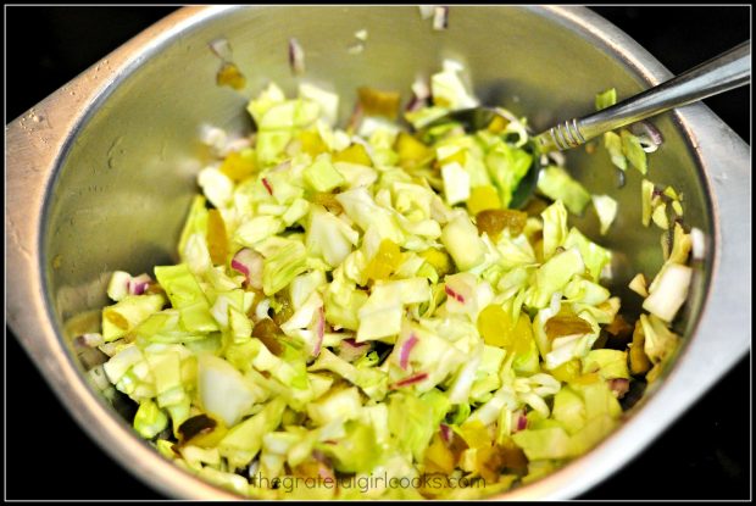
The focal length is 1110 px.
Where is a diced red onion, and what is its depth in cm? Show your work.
Position in the image: (318, 332)
Endpoints: (316, 355), (322, 306)
Size in the image = sqrt((322 - 316)**2 + (355 - 306)**2) = 49 px
Real size ~ 1.6 cm
Depth = focal length * real size / size in the image = 1110 * 1.6 / 49 = 36.2 cm
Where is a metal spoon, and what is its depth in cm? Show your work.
Position in the image: (621, 111)
Endpoints: (421, 133), (750, 67)
Size in the image = sqrt((750 - 421)**2 + (133 - 67)**2) = 336 px
Real size ~ 10.7 cm
Depth = focal length * real size / size in the image = 1110 * 10.7 / 336 = 35.3 cm
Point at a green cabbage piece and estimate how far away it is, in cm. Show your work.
Position in the image: (251, 434)
Endpoints: (227, 459), (283, 399)
Size in the image = sqrt((283 - 227)**2 + (459 - 399)**2) = 82 px
Real size ~ 2.5 cm
Depth = focal length * real size / size in the image = 1110 * 2.5 / 82 = 33.8 cm
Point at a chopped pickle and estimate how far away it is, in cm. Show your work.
Position in the image: (216, 237)
Endpoints: (213, 209), (218, 265)
Size in the image = sqrt((218 - 213)**2 + (265 - 209)**2) = 56 px
Real size ~ 2.1 cm
Depth = focal length * real size / size in the image = 1110 * 2.1 / 56 = 41.6 cm
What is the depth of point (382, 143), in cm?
43.3
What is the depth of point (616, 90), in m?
0.380
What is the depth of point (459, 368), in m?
0.354
